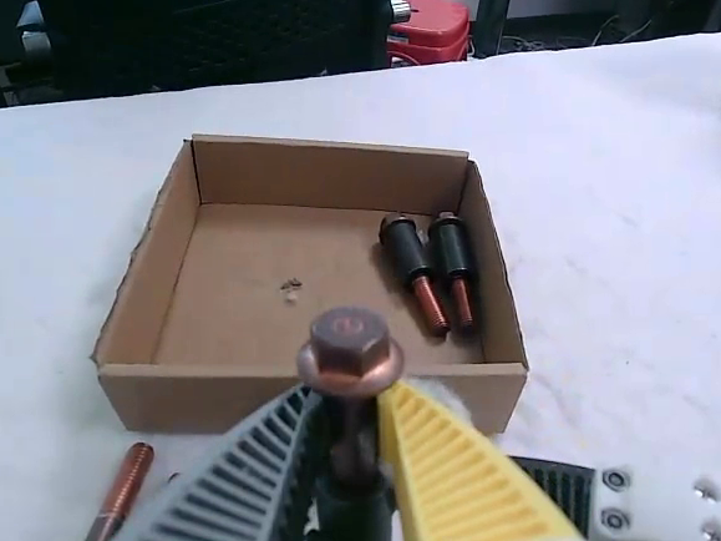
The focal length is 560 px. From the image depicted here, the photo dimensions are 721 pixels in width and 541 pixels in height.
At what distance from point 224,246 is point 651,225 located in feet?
0.848

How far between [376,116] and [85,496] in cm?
31.0

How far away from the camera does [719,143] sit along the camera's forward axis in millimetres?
417

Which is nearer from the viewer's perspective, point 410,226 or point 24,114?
point 410,226

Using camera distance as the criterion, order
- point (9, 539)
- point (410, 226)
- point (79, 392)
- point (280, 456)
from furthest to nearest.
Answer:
point (410, 226), point (79, 392), point (9, 539), point (280, 456)

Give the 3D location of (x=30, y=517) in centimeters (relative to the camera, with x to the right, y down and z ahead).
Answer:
(-12.5, 9.3, 21.4)

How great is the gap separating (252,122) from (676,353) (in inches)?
12.08

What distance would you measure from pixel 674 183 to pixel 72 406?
1.244 ft

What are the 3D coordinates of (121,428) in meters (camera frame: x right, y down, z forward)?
(-0.102, 0.067, 0.243)

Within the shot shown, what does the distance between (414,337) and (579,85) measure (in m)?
0.310

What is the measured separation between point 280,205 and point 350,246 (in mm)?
55

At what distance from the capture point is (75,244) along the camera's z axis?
31.5 cm

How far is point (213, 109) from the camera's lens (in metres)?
0.418

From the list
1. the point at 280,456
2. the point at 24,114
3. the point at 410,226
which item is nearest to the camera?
the point at 280,456

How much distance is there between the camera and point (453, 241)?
30.4 centimetres

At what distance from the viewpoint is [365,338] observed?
113 millimetres

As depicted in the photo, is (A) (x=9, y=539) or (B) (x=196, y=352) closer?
(A) (x=9, y=539)

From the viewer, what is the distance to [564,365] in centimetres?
27.0

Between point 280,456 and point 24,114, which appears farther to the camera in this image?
point 24,114

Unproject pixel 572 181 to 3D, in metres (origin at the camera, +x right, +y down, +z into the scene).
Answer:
(0.142, -0.060, 0.375)

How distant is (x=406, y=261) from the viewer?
30.3 cm

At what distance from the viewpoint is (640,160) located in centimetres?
39.5

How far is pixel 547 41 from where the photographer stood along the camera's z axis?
6.253 feet
